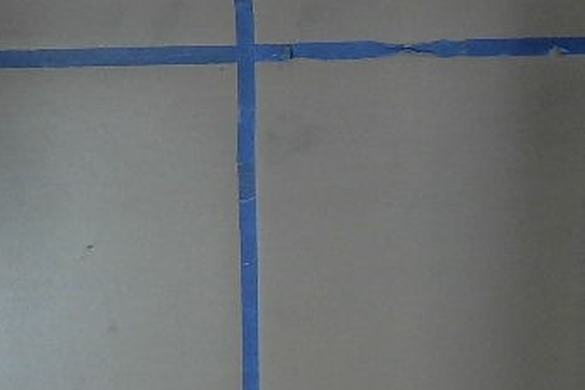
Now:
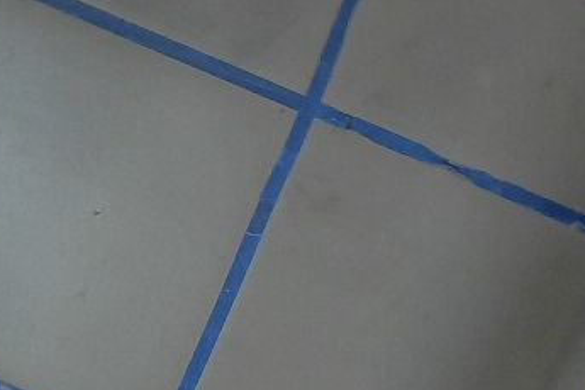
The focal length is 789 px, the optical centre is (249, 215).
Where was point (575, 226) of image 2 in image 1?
[554, 53]
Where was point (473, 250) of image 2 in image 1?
[465, 119]
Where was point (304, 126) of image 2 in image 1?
[249, 74]
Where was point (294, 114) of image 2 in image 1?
[234, 67]
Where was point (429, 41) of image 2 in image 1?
out of view
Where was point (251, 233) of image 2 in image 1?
[246, 199]
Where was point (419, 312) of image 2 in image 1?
[439, 202]
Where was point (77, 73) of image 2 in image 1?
[10, 122]
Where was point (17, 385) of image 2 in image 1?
out of view
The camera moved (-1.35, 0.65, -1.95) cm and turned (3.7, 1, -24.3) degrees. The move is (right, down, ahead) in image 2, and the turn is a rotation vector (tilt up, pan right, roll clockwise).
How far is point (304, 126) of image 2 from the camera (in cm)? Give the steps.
In image 1: (249, 74)
Lens distortion: small
With the camera's turn undone = (249, 74) rotated by (-3.7, -1, 24.3) degrees = (283, 134)
Shift in x = 283 − 304 = -21 px
Pixels from centre = 283 − 249 = 34 px
Depth = (focal length × move right − pixels from centre × move ahead) ÷ shift = (789 × (-1.35) − 34 × (-1.95)) ÷ (-21) = (-1065.15 − (-66.3)) ÷ (-21) = -998.85 ÷ (-21) = 47.6 cm
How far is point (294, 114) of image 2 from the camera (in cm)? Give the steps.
In image 1: (234, 67)
Lens distortion: small
With the camera's turn undone = (234, 67) rotated by (-3.7, -1, 24.3) degrees = (272, 122)
Shift in x = 272 − 294 = -22 px
Pixels from centre = 272 − 249 = 23 px
Depth = (focal length × move right − pixels from centre × move ahead) ÷ shift = (789 × (-1.35) − 23 × (-1.95)) ÷ (-22) = (-1065.15 − (-44.85)) ÷ (-22) = -1020.3 ÷ (-22) = 46.4 cm
